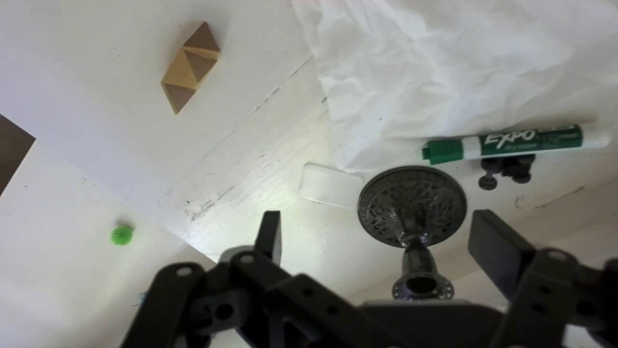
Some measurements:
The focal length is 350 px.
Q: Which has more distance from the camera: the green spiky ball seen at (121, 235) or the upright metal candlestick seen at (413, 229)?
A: the green spiky ball
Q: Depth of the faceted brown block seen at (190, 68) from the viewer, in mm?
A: 247 millimeters
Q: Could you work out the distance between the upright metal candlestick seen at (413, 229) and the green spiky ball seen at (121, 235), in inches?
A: 27.3 inches
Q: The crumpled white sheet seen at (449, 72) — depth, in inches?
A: 9.2 inches
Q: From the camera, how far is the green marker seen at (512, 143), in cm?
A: 25.1 centimeters
